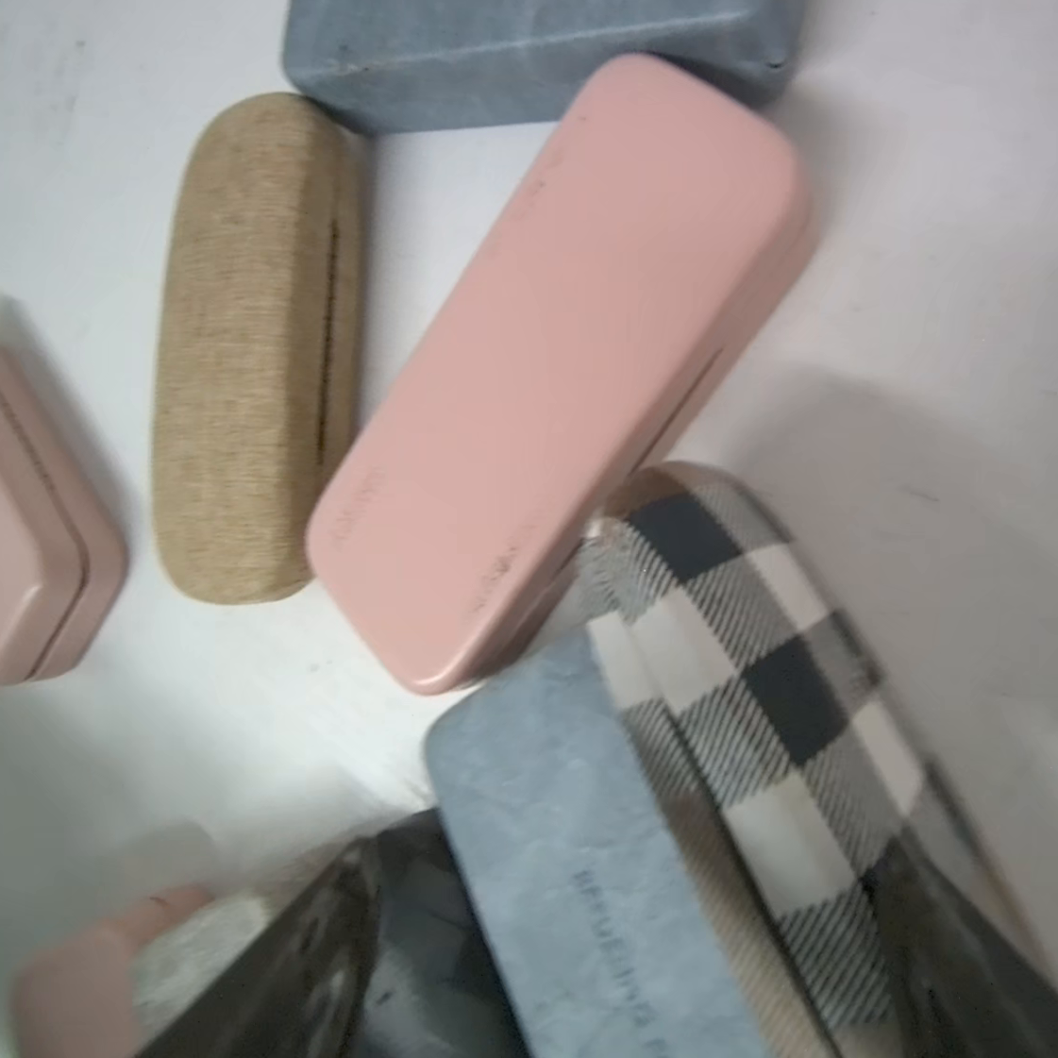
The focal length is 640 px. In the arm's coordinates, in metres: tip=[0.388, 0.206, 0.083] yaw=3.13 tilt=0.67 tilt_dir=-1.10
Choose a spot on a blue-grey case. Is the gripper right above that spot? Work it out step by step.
Blue-grey case: pixel (564, 831)
Spot straight below the gripper: (713, 754)
Gap right in the picture ≈ -0.020 m
Gap up in the picture ≈ -0.004 m
Picture right, in the arm's axes = (cos(yaw), sin(yaw)) = (cos(3.13), sin(3.13)) = (-1.000, 0.012)
Picture up, in the arm's axes = (-sin(yaw), cos(yaw)) = (-0.012, -1.000)
Move = gap right · picture right + gap up · picture up = -0.020 · (-1.000, 0.012) + (-0.004) · (-0.012, -1.000) = (0.020, 0.004) m
Goal = tip + move = (0.388, 0.206) + (0.020, 0.004) = (0.408, 0.210) m
Length of the move = √(0.020² + 0.004²) = 0.02040 m
Lined up (within 0.02 m)? 0.02040 ≥ 0.02, so no
